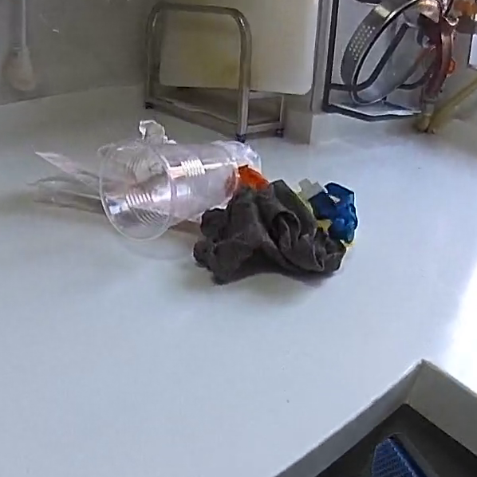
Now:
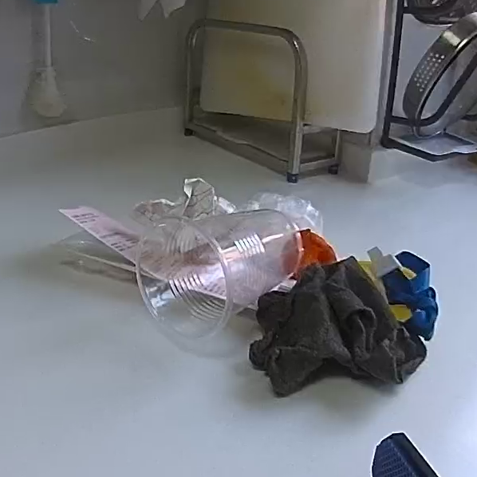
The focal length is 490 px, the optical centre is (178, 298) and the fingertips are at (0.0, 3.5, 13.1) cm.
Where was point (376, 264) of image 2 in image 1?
[305, 191]
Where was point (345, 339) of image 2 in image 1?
[272, 234]
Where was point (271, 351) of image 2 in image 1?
[210, 247]
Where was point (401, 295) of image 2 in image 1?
[325, 211]
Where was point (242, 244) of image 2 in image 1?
[187, 165]
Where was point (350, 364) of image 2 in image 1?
[277, 256]
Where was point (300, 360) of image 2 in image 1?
[233, 249]
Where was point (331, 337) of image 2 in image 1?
[258, 231]
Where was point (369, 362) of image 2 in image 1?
[292, 252]
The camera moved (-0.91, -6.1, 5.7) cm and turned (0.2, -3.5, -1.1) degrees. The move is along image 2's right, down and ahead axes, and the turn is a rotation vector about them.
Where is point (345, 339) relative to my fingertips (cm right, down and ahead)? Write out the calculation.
Match in image 1: (272, 234)
Lens distortion: small
With the camera's turn undone = (272, 234) rotated by (-0.2, 3.5, 1.1) degrees = (305, 237)
Shift in y = 237 - 339 = -102 px
Pixels from centre = 237 - 298 = -61 px
Depth = (focal length * move down - pixels from centre * move ahead) / shift = (490 * (-6.1) - (-61) * 5.7) / (-102) = (-2989 - (-347.7)) / (-102) = -2641.3 / (-102) = 25.9 cm
Right of the camera ≈ 9.2 cm
Down from the camera ≈ 2.2 cm
Offset = (right, down, depth) - fingertips = (9.2, 2.2, 25.9) - (0.0, 3.5, 13.1) = (9.2, -1.3, 12.8) cm
Is that point where the fingertips would close? no
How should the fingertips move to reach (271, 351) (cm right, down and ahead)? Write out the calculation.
Match in image 1: (210, 247)
Lens distortion: small
With the camera's turn undone = (210, 247) rotated by (-0.2, 3.5, 1.1) degrees = (241, 249)
Shift in y = 249 - 351 = -102 px
Pixels from centre = 249 - 298 = -49 px
Depth = (focal length * move down - pixels from centre * move ahead) / shift = (490 * (-6.1) - (-49) * 5.7) / (-102) = (-2989 - (-279.3)) / (-102) = -2709.7 / (-102) = 26.6 cm
Right of the camera = (x - centre x) * depth / focal length = (271 - 178) * 26.6 / 490 = 5.0 cm
Down from the camera = (y - centre y) * depth / focal length = (351 - 298) * 26.6 / 490 = 2.9 cm
Offset = (right, down, depth) - fingertips = (5.0, 2.9, 26.6) - (0.0, 3.5, 13.1) = (5.0, -0.6, 13.5) cm
Is that point where the fingertips would close? no
